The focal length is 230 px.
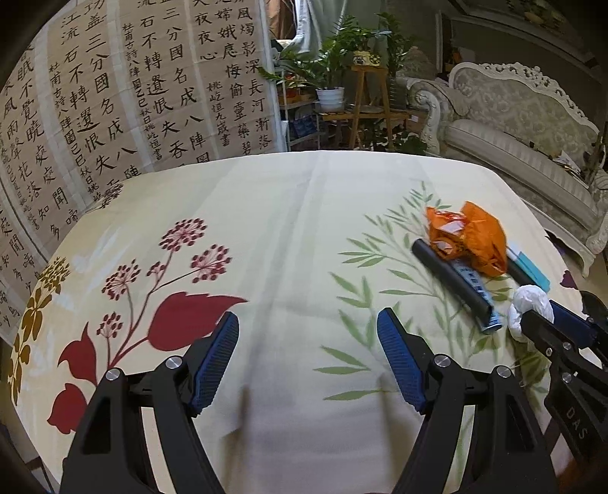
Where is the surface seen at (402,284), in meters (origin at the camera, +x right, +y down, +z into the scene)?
(0.072, 0.021, 0.164)

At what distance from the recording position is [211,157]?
2.928ft

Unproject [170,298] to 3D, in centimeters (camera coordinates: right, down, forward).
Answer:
(-11.4, 3.5, 16.8)

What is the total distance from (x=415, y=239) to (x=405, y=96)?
54.04 inches

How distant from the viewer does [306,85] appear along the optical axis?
1.178 m

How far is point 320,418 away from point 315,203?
0.198 meters

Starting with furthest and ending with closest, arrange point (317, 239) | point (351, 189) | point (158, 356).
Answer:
point (351, 189)
point (317, 239)
point (158, 356)

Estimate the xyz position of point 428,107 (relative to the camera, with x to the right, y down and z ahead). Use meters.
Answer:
(0.840, -1.024, 1.212)

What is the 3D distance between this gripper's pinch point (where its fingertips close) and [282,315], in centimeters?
2.9

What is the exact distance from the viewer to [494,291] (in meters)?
0.146

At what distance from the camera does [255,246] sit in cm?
20.4

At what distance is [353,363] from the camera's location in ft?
0.418

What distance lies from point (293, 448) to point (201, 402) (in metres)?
0.068

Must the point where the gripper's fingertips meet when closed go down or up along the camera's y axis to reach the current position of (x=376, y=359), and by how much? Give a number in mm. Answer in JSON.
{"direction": "down", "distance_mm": 28}

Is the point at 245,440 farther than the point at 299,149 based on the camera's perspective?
No

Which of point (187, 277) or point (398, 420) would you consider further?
point (187, 277)

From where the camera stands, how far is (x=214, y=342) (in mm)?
89

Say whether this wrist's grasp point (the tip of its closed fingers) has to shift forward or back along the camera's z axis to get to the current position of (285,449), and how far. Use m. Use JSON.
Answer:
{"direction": "back", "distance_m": 0.037}

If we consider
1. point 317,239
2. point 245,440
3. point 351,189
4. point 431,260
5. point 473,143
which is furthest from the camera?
point 473,143

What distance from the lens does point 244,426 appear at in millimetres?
103

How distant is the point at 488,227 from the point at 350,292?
120 mm

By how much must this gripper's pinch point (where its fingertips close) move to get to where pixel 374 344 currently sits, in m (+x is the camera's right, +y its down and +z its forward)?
(0.042, 0.021, 0.004)

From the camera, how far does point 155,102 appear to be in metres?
0.591

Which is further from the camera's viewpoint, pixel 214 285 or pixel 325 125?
pixel 325 125

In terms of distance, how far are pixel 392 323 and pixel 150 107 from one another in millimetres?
985

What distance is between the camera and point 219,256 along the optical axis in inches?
7.82

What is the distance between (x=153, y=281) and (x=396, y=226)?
235 millimetres
